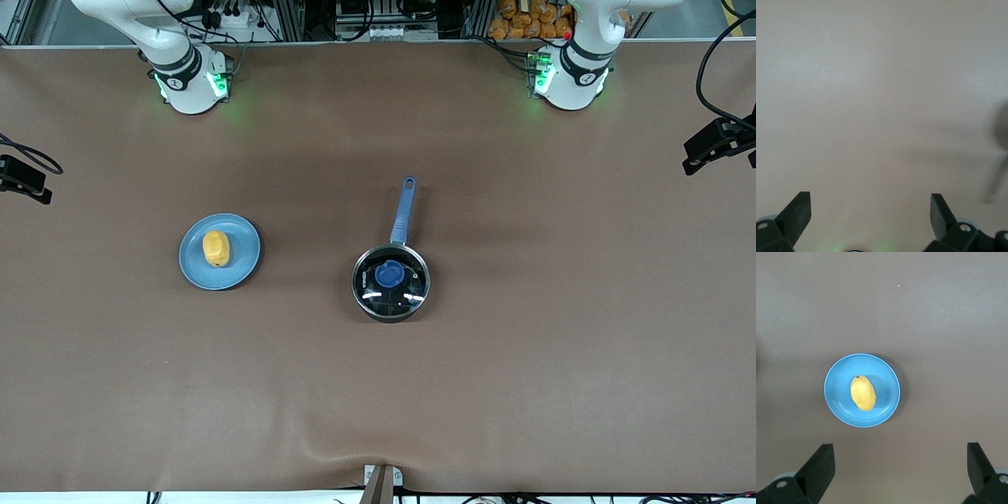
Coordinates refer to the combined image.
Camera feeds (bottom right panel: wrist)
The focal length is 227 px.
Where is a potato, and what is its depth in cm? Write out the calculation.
Pixel: (863, 392)
Edges: (854, 377), (870, 409)
Size in pixels = √((870 − 854)² + (409 − 377)²) = 36 px
Physical size ≈ 8.7 cm
Depth = focal length × physical size ÷ size in pixels = 227 × 8.7 ÷ 36 = 54.9 cm
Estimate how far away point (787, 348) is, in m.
0.590
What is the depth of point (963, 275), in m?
0.552
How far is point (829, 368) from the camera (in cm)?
59.6
